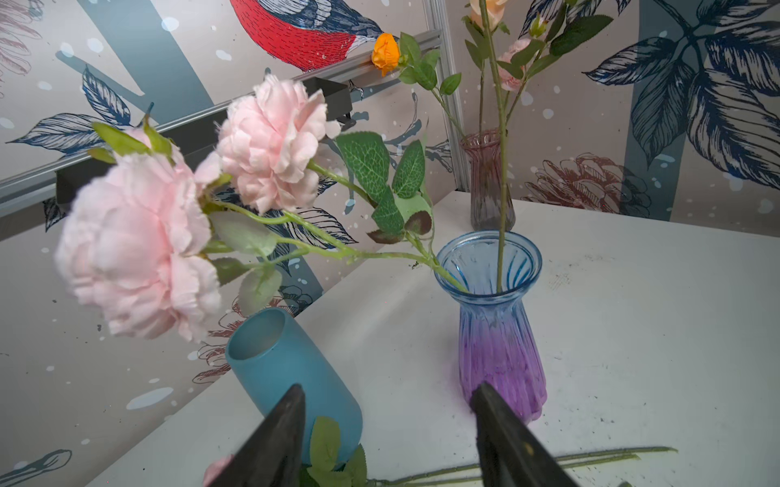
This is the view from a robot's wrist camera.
**Is the leaf near <643, 58> small enough across to fit a 14 cm opening?**
Yes.

**Which of the vase near <497, 347> and the leaf near <643, 58> is at the greater distance from the camera?**
The leaf.

